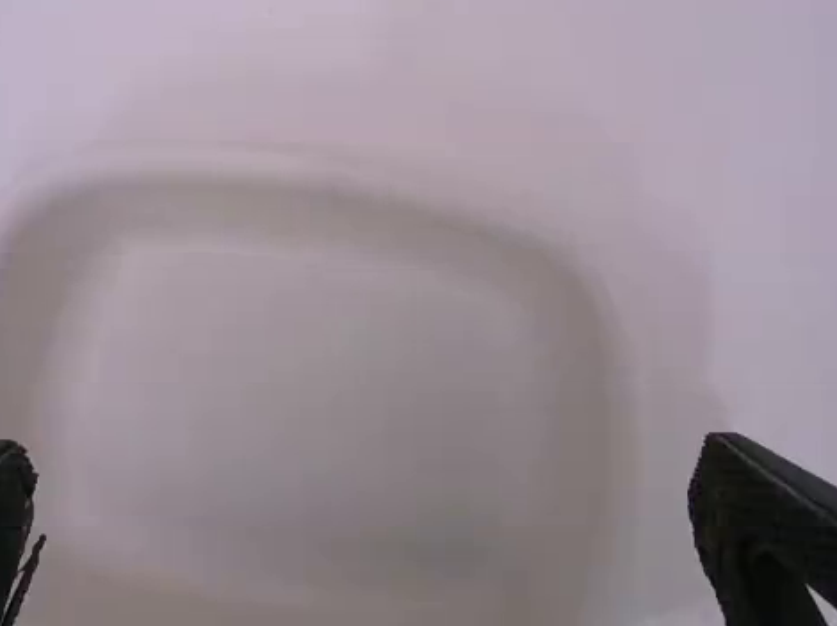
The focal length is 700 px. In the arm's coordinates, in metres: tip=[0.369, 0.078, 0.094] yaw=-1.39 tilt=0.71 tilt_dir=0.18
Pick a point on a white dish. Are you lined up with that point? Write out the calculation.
White dish: pixel (301, 395)
Where the gripper would land if lowered vertically: (368, 438)
Offset right in the picture ≈ -0.021 m
Offset up in the picture ≈ 0.013 m
Picture right, in the arm's axes = (cos(yaw), sin(yaw)) = (cos(-1.39), sin(-1.39)) = (0.180, -0.984)
Picture up, in the arm's axes = (-sin(yaw), cos(yaw)) = (0.984, 0.180)
Move = offset right · picture right + offset up · picture up = -0.021 · (0.180, -0.984) + 0.013 · (0.984, 0.180) = (0.009, 0.023) m
Target = tip + move = (0.369, 0.078) + (0.009, 0.023) = (0.378, 0.101) m
Length of the move = √(0.009² + 0.023²) = 0.025 m
Lined up (within 0.02 m)? 0.025 ≥ 0.02, so no
